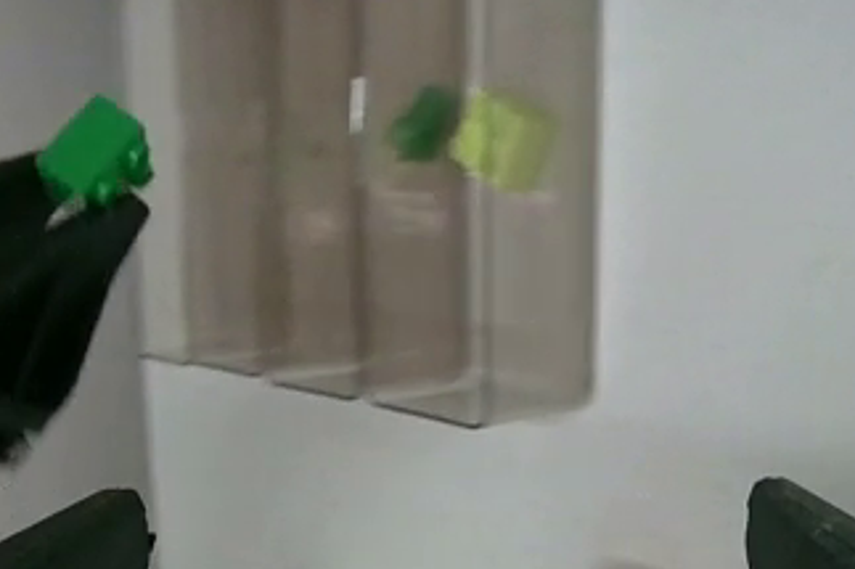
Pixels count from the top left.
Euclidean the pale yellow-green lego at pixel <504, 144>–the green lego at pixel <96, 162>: 0.161 meters
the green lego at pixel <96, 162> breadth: 0.036 meters
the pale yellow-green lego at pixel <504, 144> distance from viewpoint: 0.423 meters
